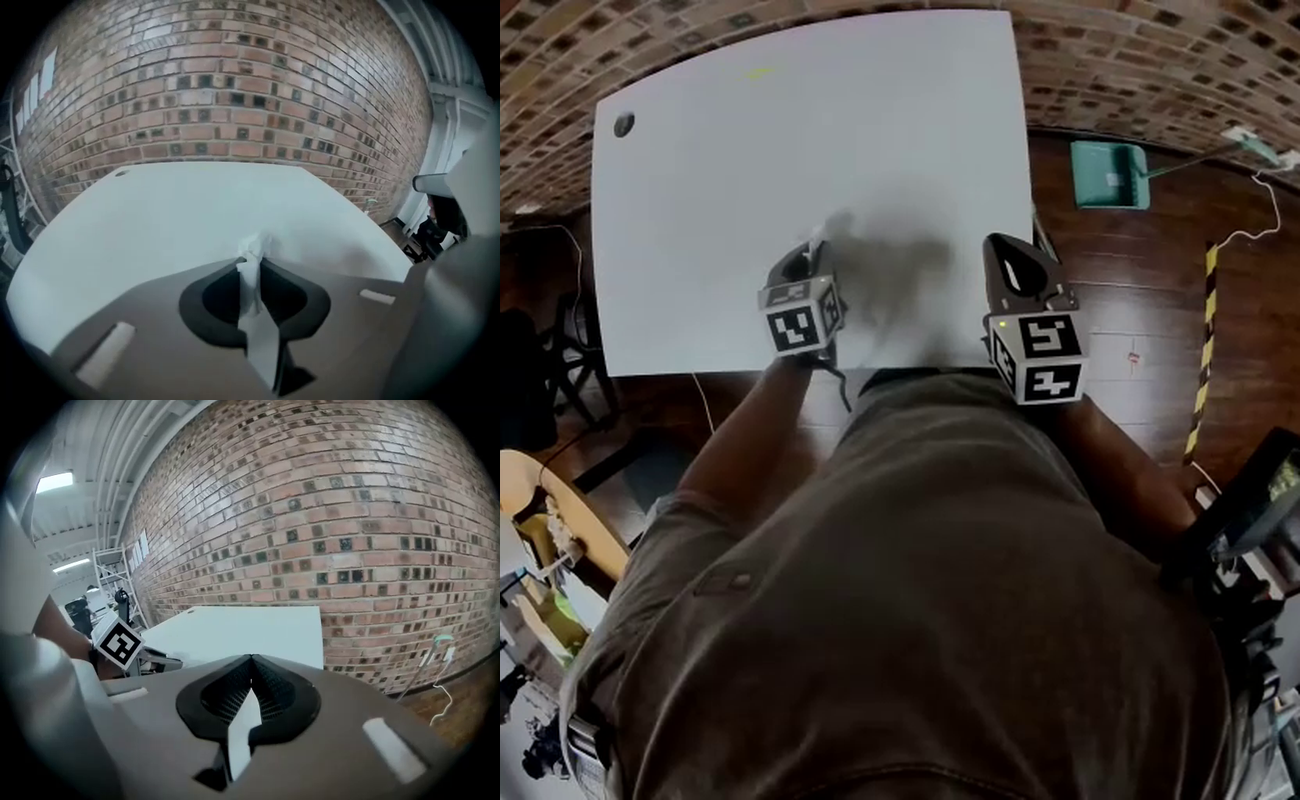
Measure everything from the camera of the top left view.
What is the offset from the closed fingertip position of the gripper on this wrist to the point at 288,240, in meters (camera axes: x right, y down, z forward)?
(0.049, 0.008, 0.050)

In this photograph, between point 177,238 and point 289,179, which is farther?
point 289,179

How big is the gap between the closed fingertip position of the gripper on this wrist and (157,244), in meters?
0.131

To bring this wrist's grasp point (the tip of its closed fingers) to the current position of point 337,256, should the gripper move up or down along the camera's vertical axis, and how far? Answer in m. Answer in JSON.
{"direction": "down", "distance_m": 0.030}

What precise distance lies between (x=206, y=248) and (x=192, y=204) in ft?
0.339

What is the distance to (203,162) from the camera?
40.9 centimetres

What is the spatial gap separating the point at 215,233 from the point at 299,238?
0.404 feet

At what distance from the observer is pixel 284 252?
14.5cm

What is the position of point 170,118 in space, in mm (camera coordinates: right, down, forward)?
(-280, -285, 321)

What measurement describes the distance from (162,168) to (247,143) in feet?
1.053

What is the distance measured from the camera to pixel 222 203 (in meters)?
0.221

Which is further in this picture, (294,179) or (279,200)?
(294,179)

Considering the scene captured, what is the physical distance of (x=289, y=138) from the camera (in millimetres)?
441

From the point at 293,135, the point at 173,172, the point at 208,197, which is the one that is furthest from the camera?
the point at 293,135

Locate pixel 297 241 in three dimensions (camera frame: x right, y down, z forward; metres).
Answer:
(0.070, 0.063, 0.159)

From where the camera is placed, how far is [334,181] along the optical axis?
60.3 centimetres

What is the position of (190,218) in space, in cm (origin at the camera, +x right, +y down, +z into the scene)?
(-9.4, 3.2, 17.7)

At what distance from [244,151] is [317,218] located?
0.358 metres

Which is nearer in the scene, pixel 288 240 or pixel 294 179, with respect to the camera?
pixel 288 240

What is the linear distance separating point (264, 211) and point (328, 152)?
528 millimetres

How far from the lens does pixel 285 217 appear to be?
20.4 centimetres

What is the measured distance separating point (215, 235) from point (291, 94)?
52.8cm

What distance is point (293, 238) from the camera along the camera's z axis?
0.164 m

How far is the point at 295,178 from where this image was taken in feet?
1.213

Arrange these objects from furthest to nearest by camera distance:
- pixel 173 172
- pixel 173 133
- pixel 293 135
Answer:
pixel 293 135, pixel 173 133, pixel 173 172

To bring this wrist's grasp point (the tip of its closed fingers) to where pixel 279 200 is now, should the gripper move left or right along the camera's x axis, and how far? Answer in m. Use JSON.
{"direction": "right", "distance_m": 0.056}

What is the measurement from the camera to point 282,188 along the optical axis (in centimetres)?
30.3
